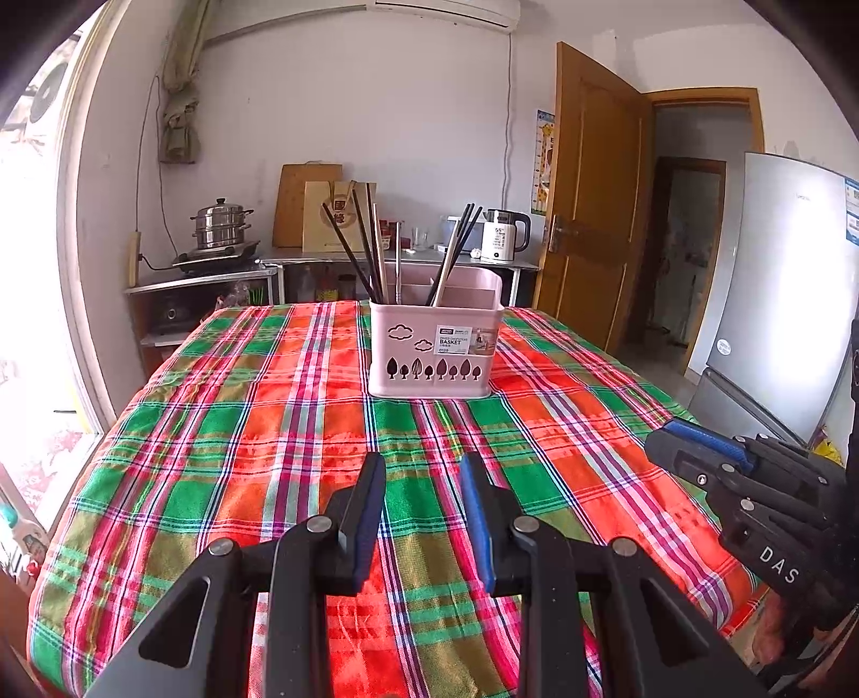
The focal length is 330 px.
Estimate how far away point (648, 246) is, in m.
2.567
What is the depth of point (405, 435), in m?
0.318
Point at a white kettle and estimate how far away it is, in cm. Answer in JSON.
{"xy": [499, 233], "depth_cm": 127.8}
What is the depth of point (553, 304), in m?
1.522
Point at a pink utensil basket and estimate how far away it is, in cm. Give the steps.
Position in the image: (428, 352)
Endpoints: (371, 330), (498, 332)
Size in pixels = sqrt((498 - 371)^2 + (332 - 330)^2) = 127 px
Actual size ≈ 13.8 cm
Distance from the camera = focal length * actual size / size in pixels = 330 * 13.8 / 127 = 35.9 cm
